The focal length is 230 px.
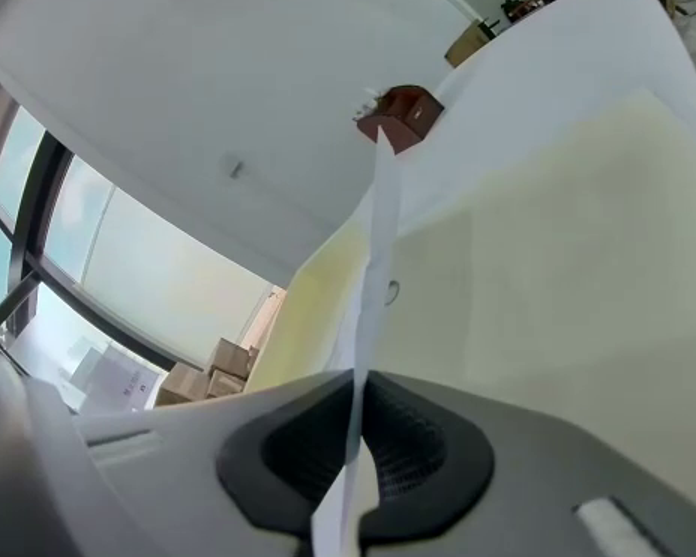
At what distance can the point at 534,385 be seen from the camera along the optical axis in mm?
86

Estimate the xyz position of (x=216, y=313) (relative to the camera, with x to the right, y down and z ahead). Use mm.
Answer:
(-868, 236, 1398)

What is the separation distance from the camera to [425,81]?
0.989 meters

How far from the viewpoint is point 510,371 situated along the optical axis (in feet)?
0.327

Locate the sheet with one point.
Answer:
(377, 257)

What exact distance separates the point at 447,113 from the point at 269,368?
55.3 cm

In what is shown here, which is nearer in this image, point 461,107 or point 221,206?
point 461,107

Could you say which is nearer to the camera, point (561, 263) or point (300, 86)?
point (561, 263)

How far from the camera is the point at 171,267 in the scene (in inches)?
48.79

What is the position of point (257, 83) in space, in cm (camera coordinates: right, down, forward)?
(-44.9, -90.8, 81.9)

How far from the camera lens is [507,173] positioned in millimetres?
157

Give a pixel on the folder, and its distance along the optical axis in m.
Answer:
[569,273], 0.089 m

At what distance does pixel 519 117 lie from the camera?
0.166 m

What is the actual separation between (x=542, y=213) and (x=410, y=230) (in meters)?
0.154

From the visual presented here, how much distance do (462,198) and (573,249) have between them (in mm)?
129

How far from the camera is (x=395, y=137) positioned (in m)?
0.428

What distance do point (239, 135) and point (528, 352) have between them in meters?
1.202

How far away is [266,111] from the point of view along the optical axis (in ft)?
2.868

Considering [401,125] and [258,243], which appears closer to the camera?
[401,125]
